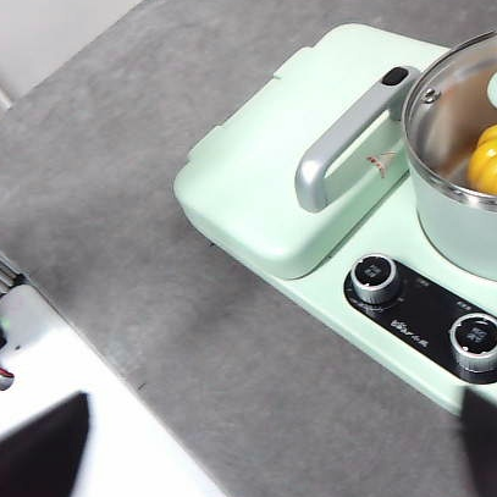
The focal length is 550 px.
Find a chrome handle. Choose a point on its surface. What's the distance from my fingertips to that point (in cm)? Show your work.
Where the fingertips would meet: at (278, 406), depth ≈ 12.3 cm
Chrome handle: at (387, 93), depth ≈ 41.9 cm
Forward = object depth − fingertip depth = 41.9 − 12.3 = 29.6 cm
Right of the fingertips ≈ 8.5 cm
Down from the fingertips ≈ -16.7 cm
Distance = √(forward² + right² + down²) = √(29.6² + 8.5² + (-16.7)²) = 35.0 cm
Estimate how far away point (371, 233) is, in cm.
44.0
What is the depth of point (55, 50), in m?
1.44
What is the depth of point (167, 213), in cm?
60.7
